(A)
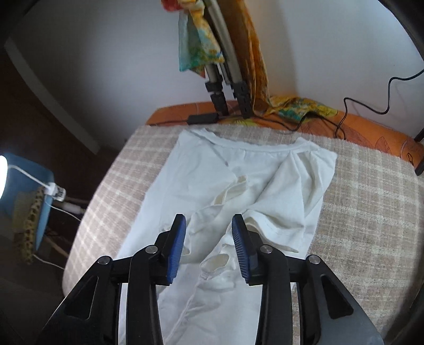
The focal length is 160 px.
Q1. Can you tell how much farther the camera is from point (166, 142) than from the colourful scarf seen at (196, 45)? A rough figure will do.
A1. 153 millimeters.

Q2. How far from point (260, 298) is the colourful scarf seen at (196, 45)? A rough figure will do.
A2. 316 millimeters

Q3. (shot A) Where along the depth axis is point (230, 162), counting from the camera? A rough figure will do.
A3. I'd say 230 millimeters.

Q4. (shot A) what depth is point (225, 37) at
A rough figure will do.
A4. Its depth is about 160 millimeters.

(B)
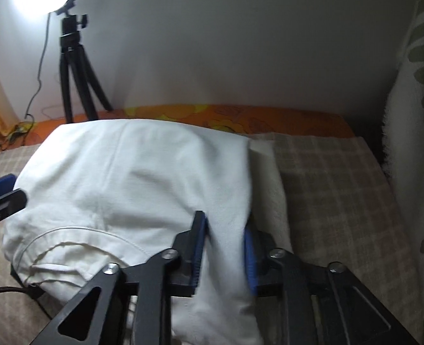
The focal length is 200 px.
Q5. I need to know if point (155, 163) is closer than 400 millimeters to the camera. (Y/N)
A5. Y

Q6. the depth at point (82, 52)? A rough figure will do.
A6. That's 180 millimeters.

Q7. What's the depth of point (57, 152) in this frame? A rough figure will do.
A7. About 167 millimeters from the camera.

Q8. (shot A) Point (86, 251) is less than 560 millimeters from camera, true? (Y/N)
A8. Y

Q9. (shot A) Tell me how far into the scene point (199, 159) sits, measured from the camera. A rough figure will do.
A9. That's 249 millimeters.

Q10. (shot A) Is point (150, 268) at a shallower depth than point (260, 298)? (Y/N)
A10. Y

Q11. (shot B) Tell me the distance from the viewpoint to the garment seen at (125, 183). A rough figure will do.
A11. About 153 millimeters from the camera.

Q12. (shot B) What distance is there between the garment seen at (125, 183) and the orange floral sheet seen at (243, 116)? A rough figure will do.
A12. Roughly 241 millimeters in a straight line.

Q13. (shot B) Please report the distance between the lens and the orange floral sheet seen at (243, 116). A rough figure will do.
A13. 327 millimeters or so.

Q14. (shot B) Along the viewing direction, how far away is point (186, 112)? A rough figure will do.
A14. It's 329 millimeters away.

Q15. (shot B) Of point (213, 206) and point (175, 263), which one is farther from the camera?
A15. Point (213, 206) is further away.

